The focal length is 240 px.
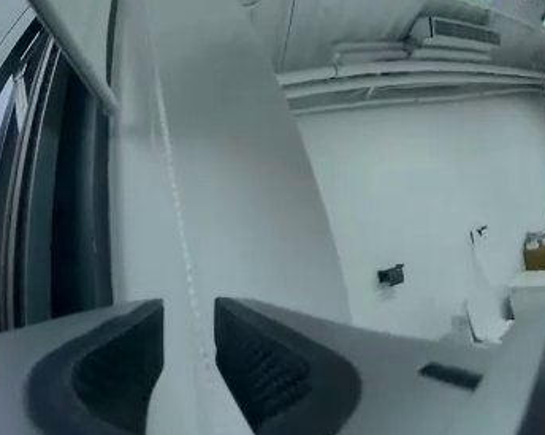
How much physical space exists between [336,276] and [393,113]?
2.672m

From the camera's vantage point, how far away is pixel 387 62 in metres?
1.860

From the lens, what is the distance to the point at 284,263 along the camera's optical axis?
0.237m

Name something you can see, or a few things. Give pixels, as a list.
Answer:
- bead chain (186, 258)

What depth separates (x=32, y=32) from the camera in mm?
164

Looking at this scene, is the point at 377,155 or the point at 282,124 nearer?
the point at 282,124

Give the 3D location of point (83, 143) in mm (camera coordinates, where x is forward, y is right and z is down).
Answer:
(190, -196, -78)

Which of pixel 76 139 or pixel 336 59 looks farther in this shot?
pixel 336 59

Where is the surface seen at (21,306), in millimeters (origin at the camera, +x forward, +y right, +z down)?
(111, -177, 78)

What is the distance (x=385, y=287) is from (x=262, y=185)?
1970 mm

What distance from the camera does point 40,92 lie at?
0.147 metres

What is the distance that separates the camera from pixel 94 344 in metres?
0.053

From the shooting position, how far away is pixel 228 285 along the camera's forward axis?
8.84 inches

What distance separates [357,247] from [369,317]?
52.7 cm

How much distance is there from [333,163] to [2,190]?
2.135 meters

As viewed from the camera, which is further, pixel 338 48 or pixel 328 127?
pixel 328 127

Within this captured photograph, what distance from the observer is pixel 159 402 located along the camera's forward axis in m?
0.189

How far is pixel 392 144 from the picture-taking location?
7.378 ft
